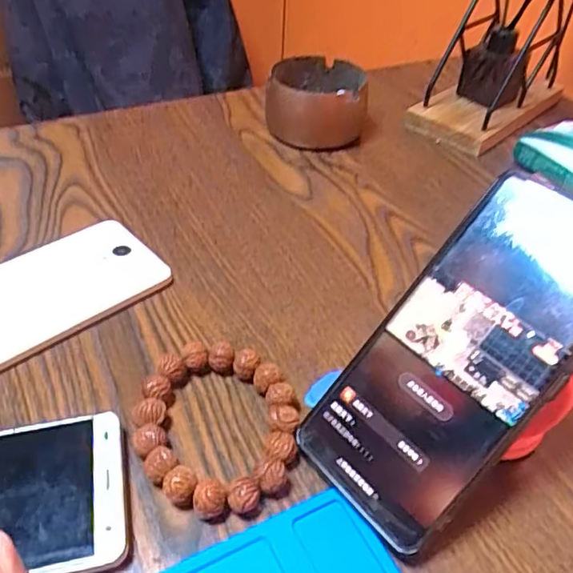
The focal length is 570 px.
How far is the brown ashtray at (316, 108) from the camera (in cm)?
51.0
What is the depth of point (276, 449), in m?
0.270
